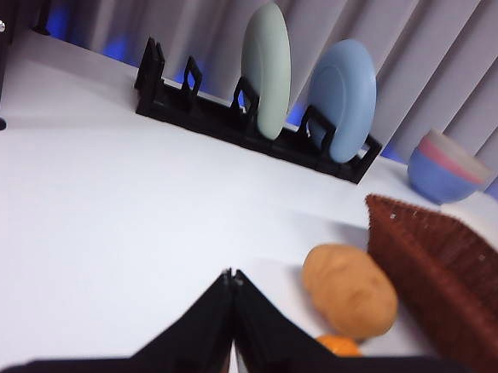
1. Compute the up-down displacement of the tan potato from the gripper's pointing axis in the tool frame. Answer in mm.
I'd say 94mm down.
2. Give the lateral move that would center the gripper on the tan potato. Answer in mm.
About 90mm to the right, I think.
3. How far away along the pointing direction is the tan potato from the gripper fingertips (mm)?
Looks like 142mm.
